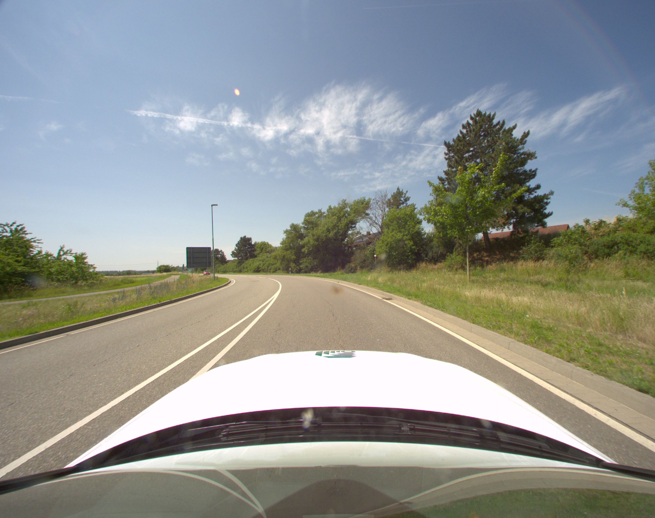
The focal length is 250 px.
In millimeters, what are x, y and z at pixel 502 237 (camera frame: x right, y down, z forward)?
(15309, -1746, 21983)

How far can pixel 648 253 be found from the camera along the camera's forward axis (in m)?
12.9

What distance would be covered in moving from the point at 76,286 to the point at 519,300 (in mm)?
34225

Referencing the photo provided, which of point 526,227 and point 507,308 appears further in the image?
point 526,227

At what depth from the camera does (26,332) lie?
6.17 m

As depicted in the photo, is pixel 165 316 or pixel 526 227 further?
pixel 526 227

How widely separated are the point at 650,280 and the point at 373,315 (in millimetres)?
11449

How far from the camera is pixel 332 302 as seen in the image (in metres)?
8.98

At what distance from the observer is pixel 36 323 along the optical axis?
7561 mm

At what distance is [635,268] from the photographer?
12.1 meters

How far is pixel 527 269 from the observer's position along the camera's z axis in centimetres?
1483

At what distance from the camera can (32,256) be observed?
2340cm

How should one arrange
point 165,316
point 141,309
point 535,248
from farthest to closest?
point 535,248 > point 141,309 > point 165,316

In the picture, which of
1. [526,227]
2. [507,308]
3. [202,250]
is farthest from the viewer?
[202,250]

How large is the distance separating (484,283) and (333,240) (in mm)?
27632

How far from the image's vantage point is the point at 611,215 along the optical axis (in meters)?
16.2

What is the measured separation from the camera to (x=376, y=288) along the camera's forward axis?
12407mm

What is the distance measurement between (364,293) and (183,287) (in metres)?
15.1

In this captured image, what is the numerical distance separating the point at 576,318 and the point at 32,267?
37871mm

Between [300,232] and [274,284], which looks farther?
[300,232]

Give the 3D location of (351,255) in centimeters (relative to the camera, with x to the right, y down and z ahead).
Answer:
(306, -39, 3879)

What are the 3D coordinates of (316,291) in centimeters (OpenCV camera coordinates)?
(-84, 178, 1312)

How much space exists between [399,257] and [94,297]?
25979mm
